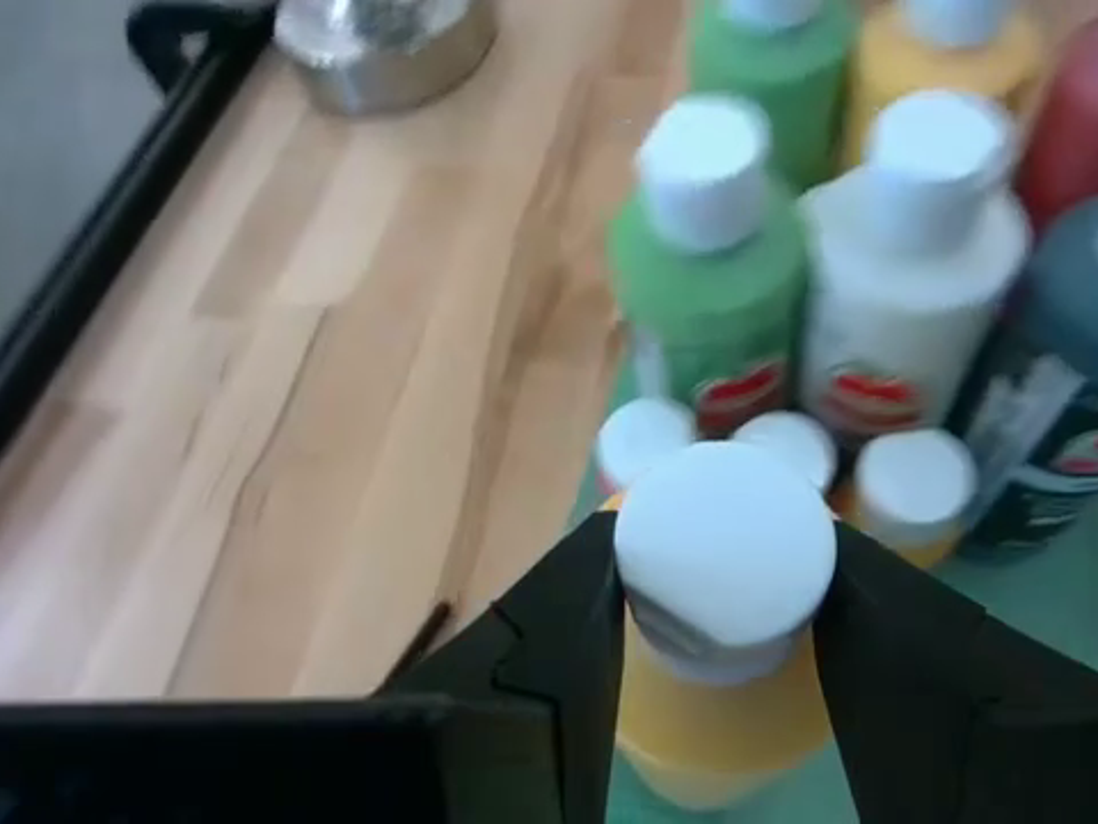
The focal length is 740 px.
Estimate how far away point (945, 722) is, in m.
0.064
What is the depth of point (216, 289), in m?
0.379
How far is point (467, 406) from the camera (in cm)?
32.7
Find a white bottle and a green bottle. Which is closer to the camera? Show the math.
White bottle: pixel (918, 220), depth ≈ 15.7 cm
Green bottle: pixel (769, 44), depth ≈ 20.8 cm
Compare the depths: 15.7 < 20.8
Closer to the camera: white bottle
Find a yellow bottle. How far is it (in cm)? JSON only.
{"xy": [939, 44], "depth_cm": 19.6}
